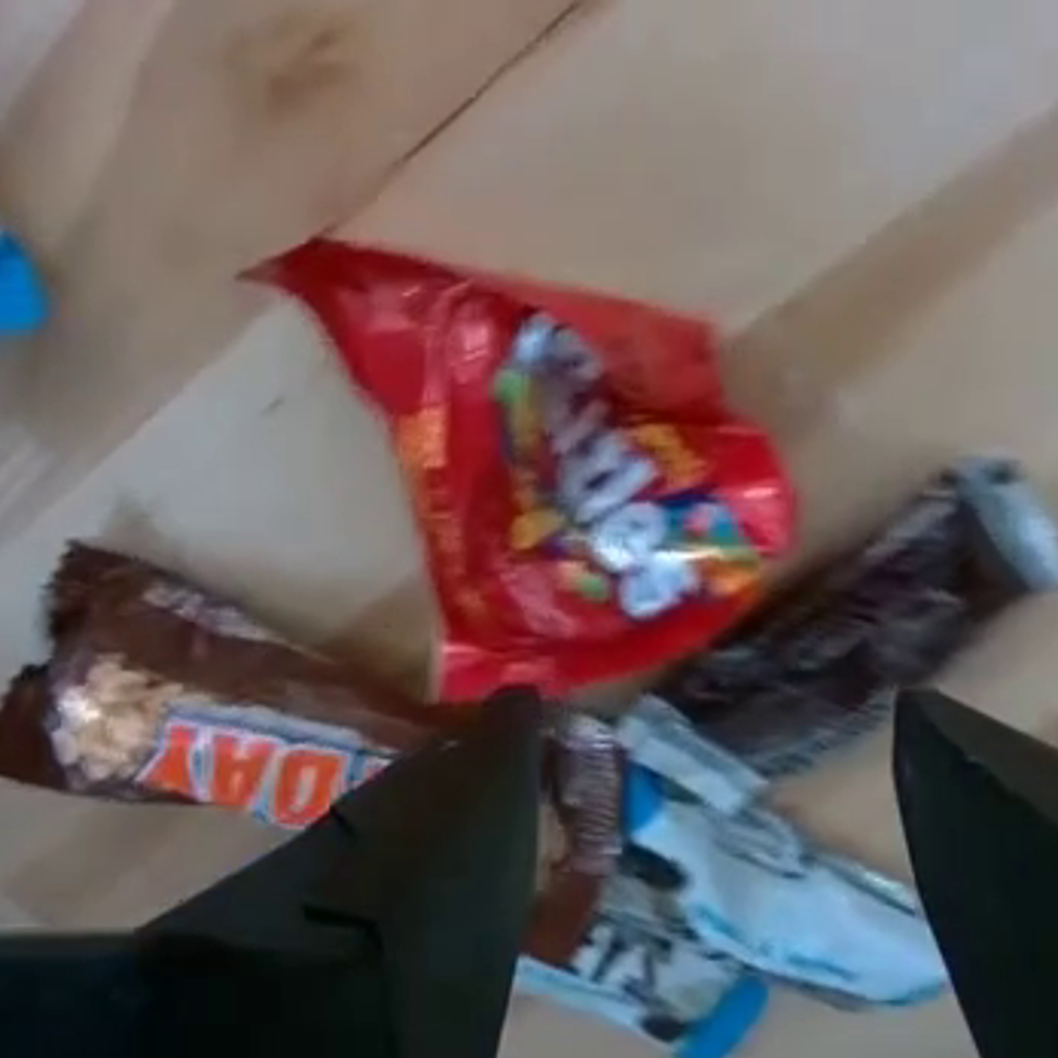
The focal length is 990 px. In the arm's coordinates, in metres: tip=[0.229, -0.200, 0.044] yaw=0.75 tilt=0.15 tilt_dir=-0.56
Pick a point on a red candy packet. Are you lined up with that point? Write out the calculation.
Red candy packet: at (599, 489)
Going straight down, the gripper lands at: (696, 589)
Gap right in the image ≈ -0.013 m
Gap up in the image ≈ 0.014 m
Image right, in the arm's axes = (cos(yaw), sin(yaw)) = (cos(0.75), sin(0.75)) = (0.732, 0.682)
Image up, in the arm's axes = (-sin(yaw), cos(yaw)) = (-0.682, 0.732)
Move = gap right × image right + gap up × image up = -0.013 × (0.732, 0.682) + 0.014 × (-0.682, 0.732) = (-0.019, 0.001) m
Goal = tip + move = (0.229, -0.200) + (-0.019, 0.001) = (0.210, -0.199) m
Distance to move = √((-0.019)² + 0.001²) = 0.019 m
Lined up (within 0.02 m)? 0.019 < 0.02, so yes
